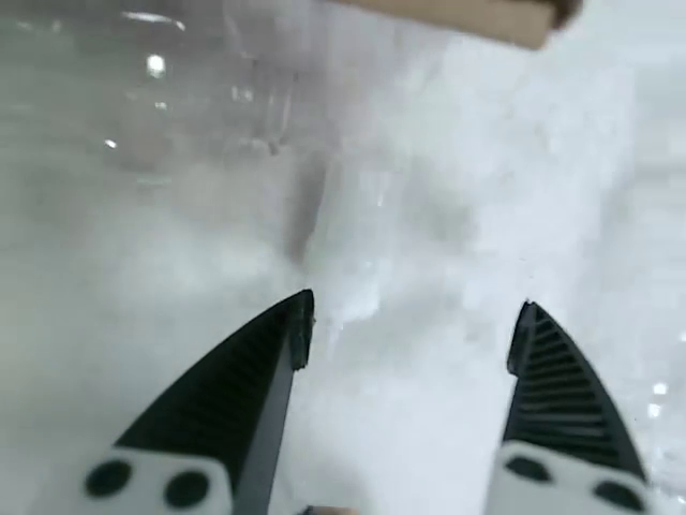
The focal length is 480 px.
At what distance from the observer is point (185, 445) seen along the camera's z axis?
0.083 meters

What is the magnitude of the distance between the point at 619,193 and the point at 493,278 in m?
0.039

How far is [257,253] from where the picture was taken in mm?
144

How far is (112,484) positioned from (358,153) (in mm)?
91

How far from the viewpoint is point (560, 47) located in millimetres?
115

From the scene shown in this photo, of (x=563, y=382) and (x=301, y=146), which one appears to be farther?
(x=301, y=146)

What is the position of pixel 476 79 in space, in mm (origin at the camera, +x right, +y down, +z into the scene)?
(30, -43, 119)

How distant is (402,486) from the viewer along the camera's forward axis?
7.19 inches

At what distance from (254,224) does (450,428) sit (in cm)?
9.7

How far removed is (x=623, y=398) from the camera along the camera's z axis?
0.513 feet

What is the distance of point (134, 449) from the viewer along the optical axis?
7.9 centimetres

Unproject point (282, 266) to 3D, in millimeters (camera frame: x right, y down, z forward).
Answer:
(-21, 3, 145)

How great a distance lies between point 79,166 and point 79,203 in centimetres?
1.1

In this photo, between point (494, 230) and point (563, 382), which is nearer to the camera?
point (563, 382)

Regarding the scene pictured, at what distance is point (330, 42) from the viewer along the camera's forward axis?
0.385ft

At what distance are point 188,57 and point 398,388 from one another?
0.117 meters

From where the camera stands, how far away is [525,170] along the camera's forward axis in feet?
0.417

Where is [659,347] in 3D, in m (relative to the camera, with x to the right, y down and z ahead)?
(0.093, 0.027, 0.148)

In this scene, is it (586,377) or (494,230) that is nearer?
(586,377)

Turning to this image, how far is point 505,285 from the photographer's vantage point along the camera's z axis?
14.1cm

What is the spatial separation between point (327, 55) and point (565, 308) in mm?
98
